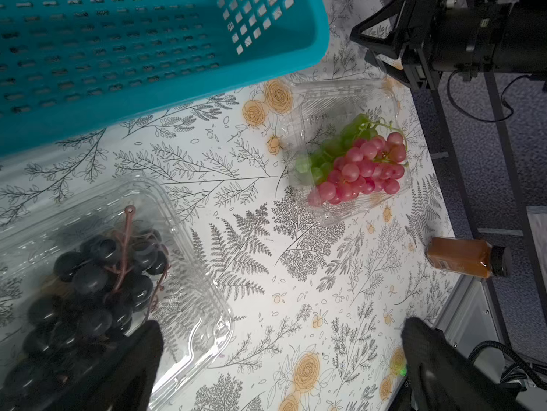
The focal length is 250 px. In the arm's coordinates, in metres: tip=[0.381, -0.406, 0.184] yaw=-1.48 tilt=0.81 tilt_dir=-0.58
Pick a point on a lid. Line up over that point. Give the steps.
Lid: at (500, 258)
Going straight down, the gripper lands at: (183, 269)
Error right in the image ≈ 0.417 m
Error up in the image ≈ -0.009 m (measured parallel to the ground, though from here the point appears above the landing spot)
Image right, in the arm's axes = (cos(yaw), sin(yaw)) = (cos(-1.48), sin(-1.48)) = (0.091, -0.996)
Image up, in the arm's axes = (-sin(yaw), cos(yaw)) = (0.996, 0.091)
Move = error right × image right + error up × image up = 0.417 × (0.091, -0.996) + (-0.009) × (0.996, 0.091) = (0.029, -0.416) m
Target = tip + move = (0.381, -0.406) + (0.029, -0.416) = (0.410, -0.822) m
Length of the move = √(0.029² + (-0.416)²) = 0.417 m
Lined up already (within 0.02 m)? 0.417 ≥ 0.02, so no
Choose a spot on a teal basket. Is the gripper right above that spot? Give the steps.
Teal basket: at (58, 52)
Going straight down, the gripper lands at: (183, 269)
Error right in the image ≈ -0.099 m
Error up in the image ≈ 0.157 m
Image right, in the arm's axes = (cos(yaw), sin(yaw)) = (cos(-1.48), sin(-1.48)) = (0.091, -0.996)
Image up, in the arm's axes = (-sin(yaw), cos(yaw)) = (0.996, 0.091)
Move = error right × image right + error up × image up = -0.099 × (0.091, -0.996) + 0.157 × (0.996, 0.091) = (0.147, 0.113) m
Target = tip + move = (0.381, -0.406) + (0.147, 0.113) = (0.528, -0.293) m
Length of the move = √(0.147² + 0.113²) = 0.185 m
Lined up (within 0.02 m)? 0.185 ≥ 0.02, so no
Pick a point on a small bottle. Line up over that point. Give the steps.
Small bottle: at (470, 256)
Going straight down, the gripper lands at: (183, 269)
Error right in the image ≈ 0.411 m
Error up in the image ≈ -0.010 m (measured parallel to the ground, though from here the point appears above the landing spot)
Image right, in the arm's axes = (cos(yaw), sin(yaw)) = (cos(-1.48), sin(-1.48)) = (0.091, -0.996)
Image up, in the arm's axes = (-sin(yaw), cos(yaw)) = (0.996, 0.091)
Move = error right × image right + error up × image up = 0.411 × (0.091, -0.996) + (-0.010) × (0.996, 0.091) = (0.027, -0.410) m
Target = tip + move = (0.381, -0.406) + (0.027, -0.410) = (0.408, -0.816) m
Length of the move = √(0.027² + (-0.410)²) = 0.411 m
Lined up already (within 0.02 m)? 0.411 ≥ 0.02, so no
